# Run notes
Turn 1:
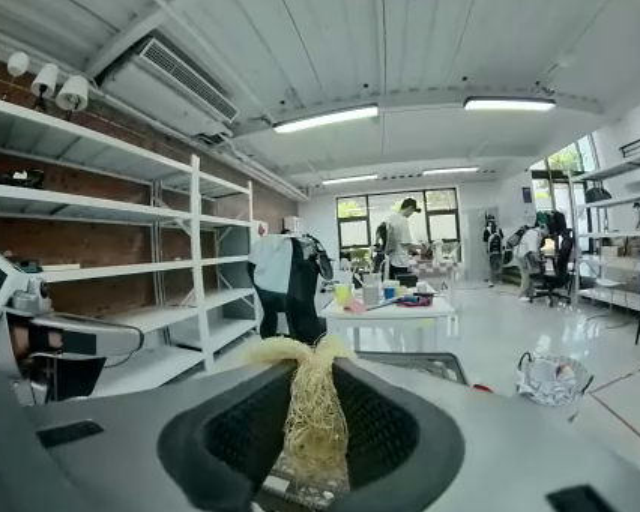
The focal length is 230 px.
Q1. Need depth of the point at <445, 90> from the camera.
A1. About 7.0ft from the camera.

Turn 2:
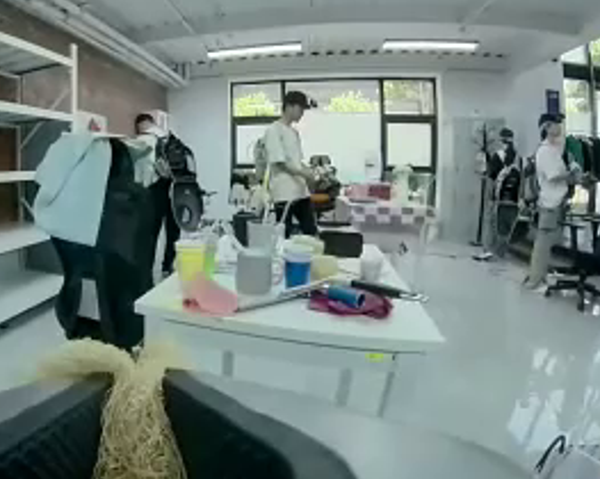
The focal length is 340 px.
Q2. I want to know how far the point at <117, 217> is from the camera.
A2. It's about 3.2ft away.

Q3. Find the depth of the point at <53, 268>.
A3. It's 7.3ft away.

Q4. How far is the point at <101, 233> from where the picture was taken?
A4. It's about 3.2ft away.

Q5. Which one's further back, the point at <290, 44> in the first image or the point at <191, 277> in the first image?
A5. I think the point at <191, 277> in the first image.

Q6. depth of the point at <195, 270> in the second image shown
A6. About 2.5ft from the camera.

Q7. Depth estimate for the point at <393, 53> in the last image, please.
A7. 16.9ft, roughly.

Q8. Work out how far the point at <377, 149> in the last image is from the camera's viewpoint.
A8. Its depth is about 17.9ft.

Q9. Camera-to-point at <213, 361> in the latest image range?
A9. Around 6.0ft.

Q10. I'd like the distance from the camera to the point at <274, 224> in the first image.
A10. Approximately 15.7ft.

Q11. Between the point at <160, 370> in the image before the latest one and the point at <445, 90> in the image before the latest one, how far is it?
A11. It's about 13.5ft.

